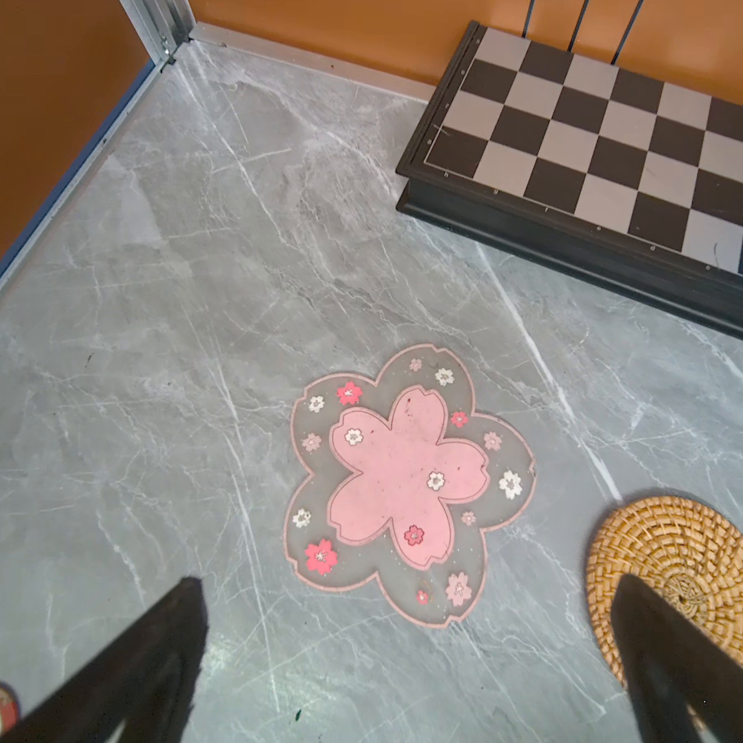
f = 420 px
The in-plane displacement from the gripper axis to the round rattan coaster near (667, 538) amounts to 15.2 cm to the right and 10.6 cm down.
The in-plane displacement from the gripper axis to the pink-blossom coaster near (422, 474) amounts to 1.0 cm to the right and 8.5 cm down.
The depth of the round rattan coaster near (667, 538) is 24.2 cm.
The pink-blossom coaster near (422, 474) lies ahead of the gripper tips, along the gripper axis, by 14.0 cm.
